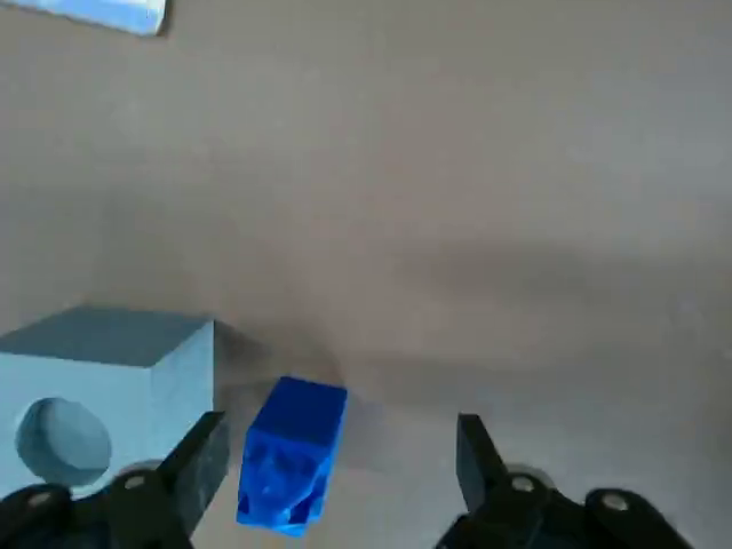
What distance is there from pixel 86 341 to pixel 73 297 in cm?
7.1

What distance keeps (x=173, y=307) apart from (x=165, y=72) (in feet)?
0.462

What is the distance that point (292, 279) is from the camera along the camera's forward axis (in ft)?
0.911

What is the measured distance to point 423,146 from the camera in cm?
25.8

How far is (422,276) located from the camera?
0.899ft

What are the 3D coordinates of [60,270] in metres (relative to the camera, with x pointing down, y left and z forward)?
(-0.007, 0.198, 0.282)

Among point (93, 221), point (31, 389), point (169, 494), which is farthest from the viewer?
point (93, 221)

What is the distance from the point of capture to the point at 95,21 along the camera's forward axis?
24.7 centimetres

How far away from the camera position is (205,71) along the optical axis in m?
0.253

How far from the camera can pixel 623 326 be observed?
0.276 metres

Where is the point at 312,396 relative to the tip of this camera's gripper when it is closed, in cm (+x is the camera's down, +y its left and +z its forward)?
(2.0, 2.5, 11.5)

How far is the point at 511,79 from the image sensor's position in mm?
248

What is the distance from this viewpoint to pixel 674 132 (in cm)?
25.1

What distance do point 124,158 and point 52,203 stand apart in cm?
5.6

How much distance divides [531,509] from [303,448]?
5.99 inches

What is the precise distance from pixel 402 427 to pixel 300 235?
5.64 inches

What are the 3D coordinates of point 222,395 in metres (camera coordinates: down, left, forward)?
(0.077, 0.097, 0.296)

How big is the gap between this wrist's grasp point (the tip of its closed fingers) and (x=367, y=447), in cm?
15.7

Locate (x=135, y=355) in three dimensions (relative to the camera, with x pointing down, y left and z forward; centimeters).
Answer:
(3.8, 11.8, 22.4)

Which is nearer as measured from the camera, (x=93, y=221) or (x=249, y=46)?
(x=249, y=46)

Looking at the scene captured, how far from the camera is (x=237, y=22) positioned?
0.247 meters

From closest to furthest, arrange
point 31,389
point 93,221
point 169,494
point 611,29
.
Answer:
point 169,494, point 31,389, point 611,29, point 93,221

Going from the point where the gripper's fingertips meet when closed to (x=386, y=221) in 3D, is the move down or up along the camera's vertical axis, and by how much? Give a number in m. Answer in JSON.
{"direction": "up", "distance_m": 0.087}

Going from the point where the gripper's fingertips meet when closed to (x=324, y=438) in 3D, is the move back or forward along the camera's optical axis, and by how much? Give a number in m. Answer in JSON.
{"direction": "forward", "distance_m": 0.074}

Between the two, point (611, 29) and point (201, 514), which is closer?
point (201, 514)

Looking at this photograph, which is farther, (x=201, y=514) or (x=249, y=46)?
(x=249, y=46)

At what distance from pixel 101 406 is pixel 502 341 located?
8.92 inches
